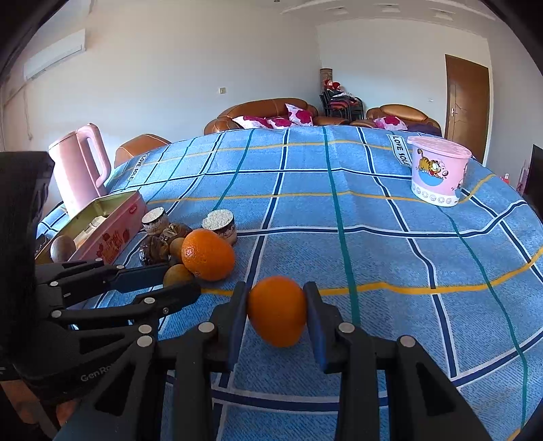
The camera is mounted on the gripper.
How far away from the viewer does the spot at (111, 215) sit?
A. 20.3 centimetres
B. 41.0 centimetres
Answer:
A. 20.3 centimetres
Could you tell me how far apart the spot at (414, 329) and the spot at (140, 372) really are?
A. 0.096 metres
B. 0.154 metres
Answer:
B. 0.154 metres
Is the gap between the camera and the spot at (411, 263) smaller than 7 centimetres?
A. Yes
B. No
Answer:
B. No
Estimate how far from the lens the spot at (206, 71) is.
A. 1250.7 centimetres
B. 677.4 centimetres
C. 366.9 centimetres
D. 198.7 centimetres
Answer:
D. 198.7 centimetres
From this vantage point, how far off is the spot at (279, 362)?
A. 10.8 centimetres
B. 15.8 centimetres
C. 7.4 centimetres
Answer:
A. 10.8 centimetres
